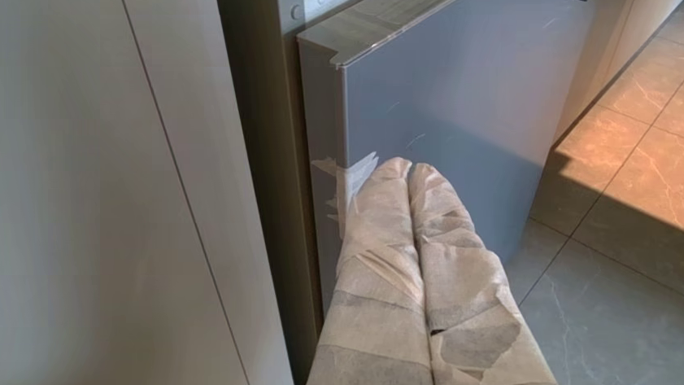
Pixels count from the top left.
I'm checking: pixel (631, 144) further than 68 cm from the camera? yes
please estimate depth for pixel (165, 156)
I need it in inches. ~16.0 in
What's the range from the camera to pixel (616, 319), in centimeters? ~113.1 cm
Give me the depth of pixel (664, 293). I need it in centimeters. ~117.7 cm
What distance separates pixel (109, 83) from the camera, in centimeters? ~34.5 cm
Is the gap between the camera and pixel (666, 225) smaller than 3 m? yes
